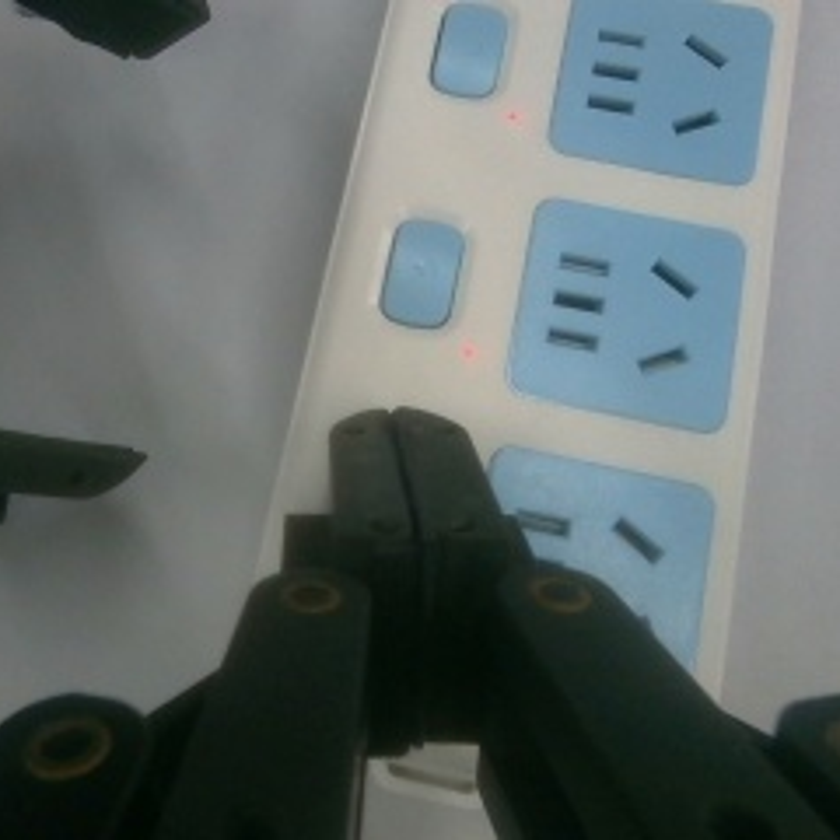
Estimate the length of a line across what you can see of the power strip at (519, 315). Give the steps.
Actual size ≈ 7.0 cm
Opposite edges: (323, 290), (761, 347)
Size in pixels = √((761 − 323)² + (347 − 290)²) = 442 px
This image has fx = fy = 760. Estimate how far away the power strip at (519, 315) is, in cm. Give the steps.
Distance = focal length × actual size ÷ size in pixels = 760 × 7.0 ÷ 442 = 12.0 cm
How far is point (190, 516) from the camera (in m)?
0.15
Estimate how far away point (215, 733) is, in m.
0.06
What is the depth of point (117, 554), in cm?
14.7
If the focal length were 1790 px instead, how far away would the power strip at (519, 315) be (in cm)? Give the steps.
Distance = focal length × actual size ÷ size in pixels = 1790 × 7.0 ÷ 442 = 28.3 cm
